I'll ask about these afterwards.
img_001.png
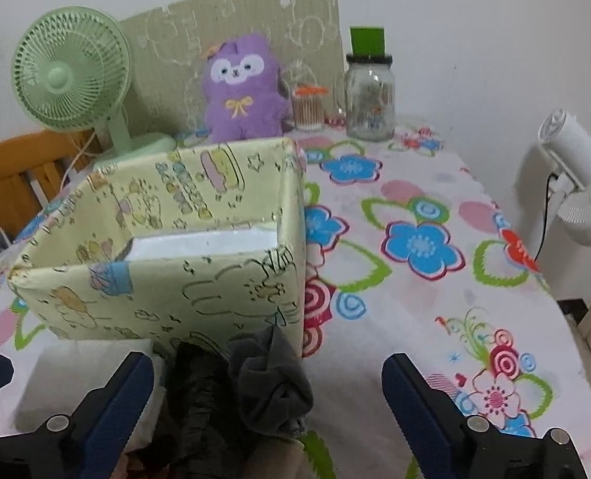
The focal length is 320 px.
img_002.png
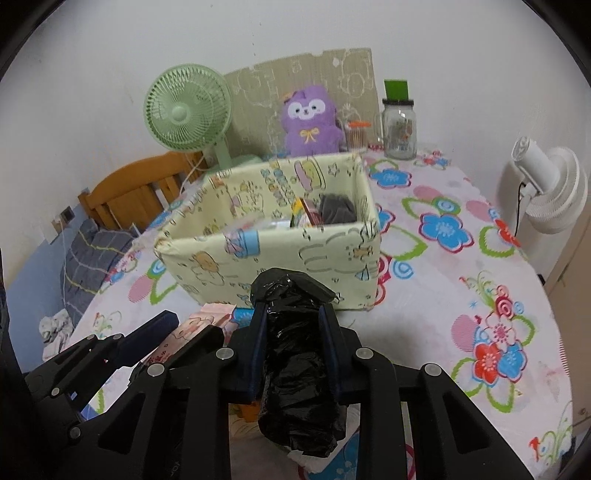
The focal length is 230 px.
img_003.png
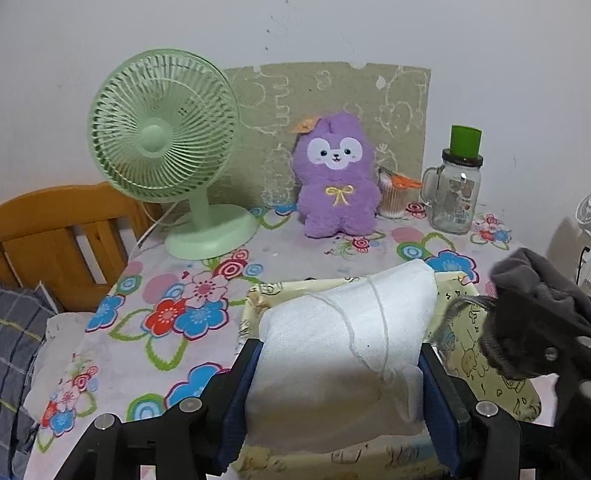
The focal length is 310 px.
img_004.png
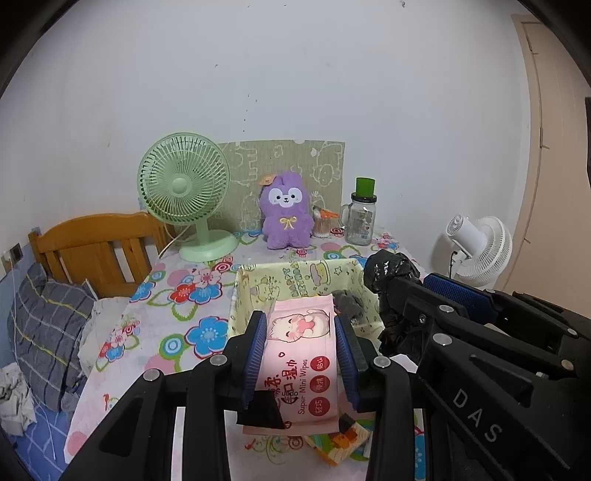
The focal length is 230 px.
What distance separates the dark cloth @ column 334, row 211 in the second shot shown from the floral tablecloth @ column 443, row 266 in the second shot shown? about 13.9 centimetres
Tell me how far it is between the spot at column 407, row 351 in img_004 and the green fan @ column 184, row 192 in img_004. about 46.9 centimetres
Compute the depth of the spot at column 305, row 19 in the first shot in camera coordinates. about 49.2 centimetres
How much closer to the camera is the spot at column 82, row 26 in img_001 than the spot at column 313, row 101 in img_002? 15.0 centimetres
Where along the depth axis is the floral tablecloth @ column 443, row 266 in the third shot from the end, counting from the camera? about 21.4 centimetres
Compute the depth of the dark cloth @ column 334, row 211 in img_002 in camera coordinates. about 22.1 centimetres
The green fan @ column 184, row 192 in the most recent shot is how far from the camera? about 42.0 centimetres
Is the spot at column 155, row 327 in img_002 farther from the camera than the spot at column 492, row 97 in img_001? no
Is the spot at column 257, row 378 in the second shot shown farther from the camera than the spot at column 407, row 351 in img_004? no
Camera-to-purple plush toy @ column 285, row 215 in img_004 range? about 58.6 centimetres
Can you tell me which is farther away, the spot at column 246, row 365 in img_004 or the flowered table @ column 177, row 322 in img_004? the flowered table @ column 177, row 322 in img_004
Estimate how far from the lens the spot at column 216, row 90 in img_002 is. about 35.3 centimetres
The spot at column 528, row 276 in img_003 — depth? about 9.9 centimetres
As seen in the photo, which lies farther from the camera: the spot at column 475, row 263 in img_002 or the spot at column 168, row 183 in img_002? the spot at column 168, row 183 in img_002
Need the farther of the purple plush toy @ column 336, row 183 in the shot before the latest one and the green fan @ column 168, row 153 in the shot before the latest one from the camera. the purple plush toy
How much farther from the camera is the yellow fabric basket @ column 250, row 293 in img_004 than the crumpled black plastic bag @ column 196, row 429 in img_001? 24.8 centimetres
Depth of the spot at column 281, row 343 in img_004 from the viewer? about 10.9 centimetres
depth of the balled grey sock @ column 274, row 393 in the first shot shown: about 13.4 centimetres
